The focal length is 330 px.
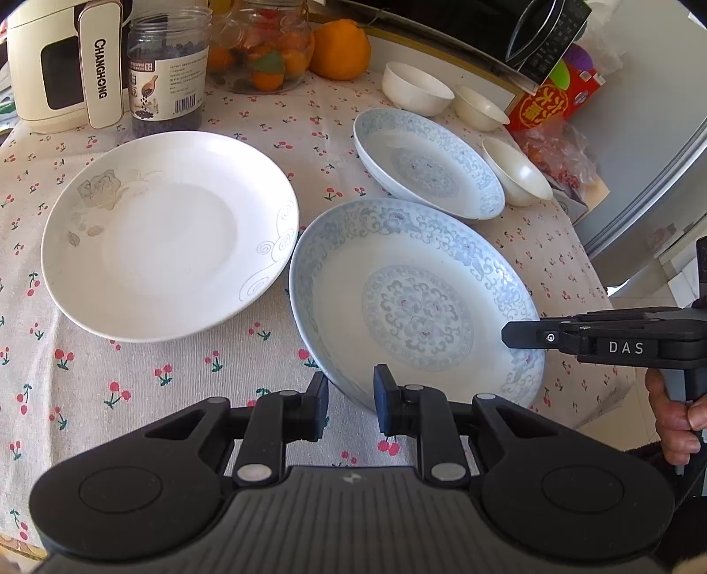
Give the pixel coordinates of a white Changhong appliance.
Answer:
(62, 62)

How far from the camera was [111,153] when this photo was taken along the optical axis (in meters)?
0.178

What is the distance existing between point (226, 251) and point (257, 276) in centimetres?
3.2

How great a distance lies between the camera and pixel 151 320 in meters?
0.155

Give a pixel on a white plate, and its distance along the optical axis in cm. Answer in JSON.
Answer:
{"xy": [168, 234], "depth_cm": 19.0}

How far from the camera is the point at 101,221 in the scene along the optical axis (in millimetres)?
173

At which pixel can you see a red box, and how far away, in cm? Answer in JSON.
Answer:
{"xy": [557, 106], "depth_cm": 65.5}

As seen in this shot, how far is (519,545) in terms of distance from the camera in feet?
0.122

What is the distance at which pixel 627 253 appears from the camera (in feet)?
2.523

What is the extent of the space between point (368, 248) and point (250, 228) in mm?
81

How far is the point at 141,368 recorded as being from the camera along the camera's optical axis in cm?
15.0

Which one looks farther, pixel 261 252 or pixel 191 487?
pixel 261 252

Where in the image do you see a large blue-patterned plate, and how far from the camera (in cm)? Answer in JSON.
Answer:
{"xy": [416, 305], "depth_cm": 21.5}

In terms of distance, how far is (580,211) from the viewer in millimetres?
750

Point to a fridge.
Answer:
(654, 133)

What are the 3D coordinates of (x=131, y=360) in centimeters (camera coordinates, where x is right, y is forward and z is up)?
(-12.1, 15.0, -3.3)

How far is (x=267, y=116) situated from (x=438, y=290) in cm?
24.1

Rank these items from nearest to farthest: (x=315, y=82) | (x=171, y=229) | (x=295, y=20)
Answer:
(x=171, y=229) → (x=295, y=20) → (x=315, y=82)

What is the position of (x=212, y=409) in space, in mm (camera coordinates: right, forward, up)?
(-40, 86, -31)

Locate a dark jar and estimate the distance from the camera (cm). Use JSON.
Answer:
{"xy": [170, 84], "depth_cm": 18.8}

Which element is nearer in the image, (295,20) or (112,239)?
(112,239)

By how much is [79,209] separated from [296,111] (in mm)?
238

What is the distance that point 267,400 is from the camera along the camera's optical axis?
0.093 meters
